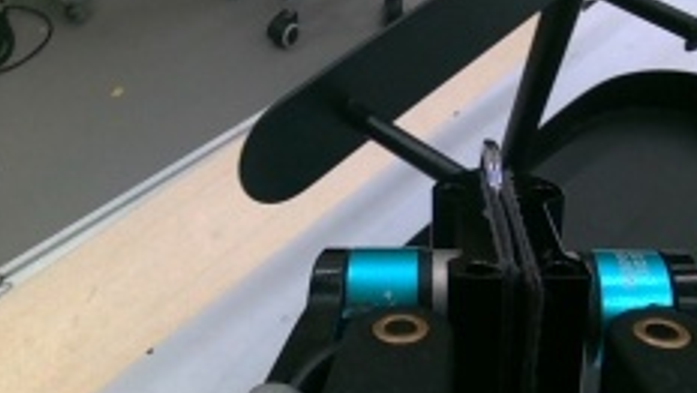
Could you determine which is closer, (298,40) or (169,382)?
(169,382)

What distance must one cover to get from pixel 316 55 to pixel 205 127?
10.70 inches

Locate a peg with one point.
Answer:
(404, 145)

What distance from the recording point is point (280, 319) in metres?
0.30

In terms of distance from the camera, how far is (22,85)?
4.335 feet

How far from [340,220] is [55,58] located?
121.3cm

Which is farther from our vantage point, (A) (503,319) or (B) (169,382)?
(B) (169,382)

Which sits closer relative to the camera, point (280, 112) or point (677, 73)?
point (280, 112)

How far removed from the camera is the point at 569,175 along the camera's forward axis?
33.0 centimetres

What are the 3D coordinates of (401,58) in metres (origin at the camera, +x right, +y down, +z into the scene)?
(0.011, -0.028, 0.130)

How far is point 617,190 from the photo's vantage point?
0.32 m

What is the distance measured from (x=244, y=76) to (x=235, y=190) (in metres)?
0.99

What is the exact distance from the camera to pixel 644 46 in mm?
386

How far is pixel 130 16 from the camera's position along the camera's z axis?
4.676ft

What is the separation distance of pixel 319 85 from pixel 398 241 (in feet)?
0.68

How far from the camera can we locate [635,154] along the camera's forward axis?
0.34m

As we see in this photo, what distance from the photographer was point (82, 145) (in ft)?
4.04

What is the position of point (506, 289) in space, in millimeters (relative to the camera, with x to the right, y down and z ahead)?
(20, 12, 81)
